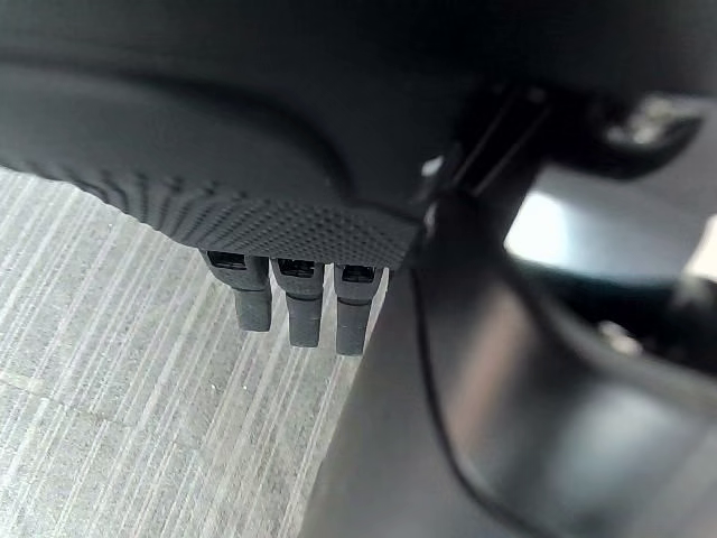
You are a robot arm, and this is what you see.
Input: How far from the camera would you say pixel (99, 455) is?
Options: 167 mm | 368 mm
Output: 368 mm
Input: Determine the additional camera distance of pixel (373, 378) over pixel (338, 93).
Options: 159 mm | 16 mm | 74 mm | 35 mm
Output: 35 mm
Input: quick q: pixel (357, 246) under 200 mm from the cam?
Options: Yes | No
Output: Yes
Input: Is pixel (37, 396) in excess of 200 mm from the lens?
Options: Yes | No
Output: Yes
